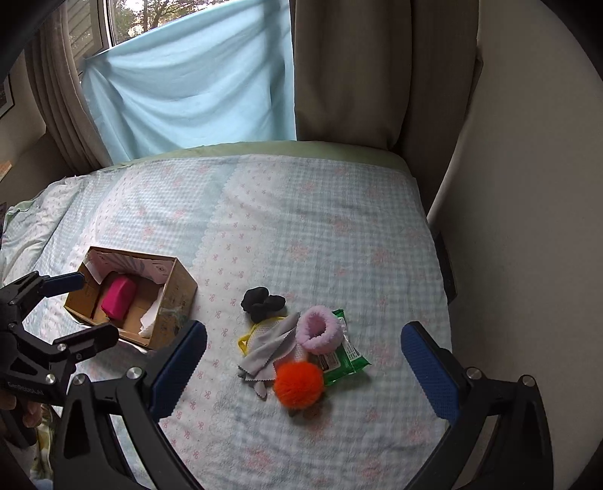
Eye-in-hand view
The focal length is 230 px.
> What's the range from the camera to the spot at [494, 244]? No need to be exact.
42 cm.
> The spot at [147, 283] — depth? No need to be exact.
45 cm.
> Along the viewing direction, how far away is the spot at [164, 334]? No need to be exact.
32 cm.
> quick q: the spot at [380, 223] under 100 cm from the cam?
Yes.
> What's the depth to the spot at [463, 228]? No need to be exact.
57 cm.
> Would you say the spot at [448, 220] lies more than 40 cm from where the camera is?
Yes.
